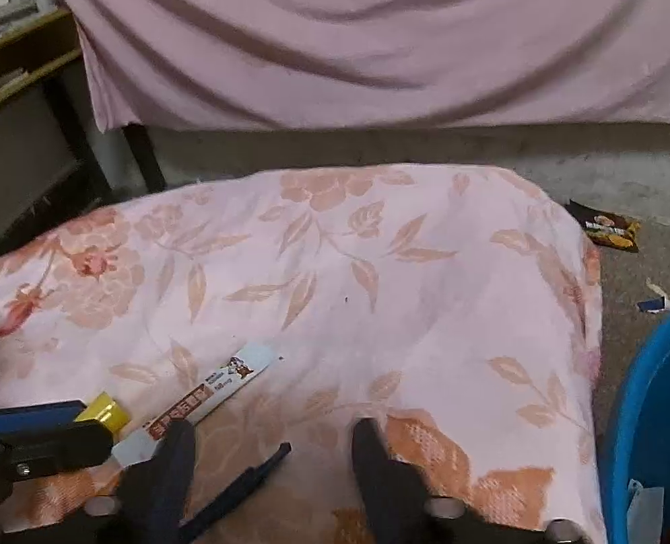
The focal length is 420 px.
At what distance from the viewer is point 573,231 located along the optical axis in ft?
0.795

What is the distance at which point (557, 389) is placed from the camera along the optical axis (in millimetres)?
125

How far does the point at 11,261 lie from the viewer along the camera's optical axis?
24.6 cm

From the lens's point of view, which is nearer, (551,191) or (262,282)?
(262,282)

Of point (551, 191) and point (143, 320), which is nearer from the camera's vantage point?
point (143, 320)

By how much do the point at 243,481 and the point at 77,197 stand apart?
1.457m

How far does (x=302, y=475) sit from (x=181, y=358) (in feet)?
0.269

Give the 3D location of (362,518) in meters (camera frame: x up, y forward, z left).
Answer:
(-0.070, 0.104, -0.010)

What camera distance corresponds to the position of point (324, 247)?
0.201 meters

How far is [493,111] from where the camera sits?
824 millimetres

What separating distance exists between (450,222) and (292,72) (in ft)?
2.631

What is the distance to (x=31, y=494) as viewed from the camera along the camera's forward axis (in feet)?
0.349

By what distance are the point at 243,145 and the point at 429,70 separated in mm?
584

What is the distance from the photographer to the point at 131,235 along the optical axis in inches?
9.23

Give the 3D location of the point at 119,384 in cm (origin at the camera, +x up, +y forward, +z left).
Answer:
(-4.8, 15.7, 9.3)

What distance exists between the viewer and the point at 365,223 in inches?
8.08

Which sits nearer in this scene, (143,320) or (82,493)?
(82,493)

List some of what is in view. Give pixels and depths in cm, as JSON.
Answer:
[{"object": "sachet", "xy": [202, 395], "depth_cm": 15.0}, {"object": "cloth", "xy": [404, 290], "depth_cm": 17.2}, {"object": "strip", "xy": [242, 489], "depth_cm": 11.4}, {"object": "dark wrapper", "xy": [609, 226], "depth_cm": 92.4}]
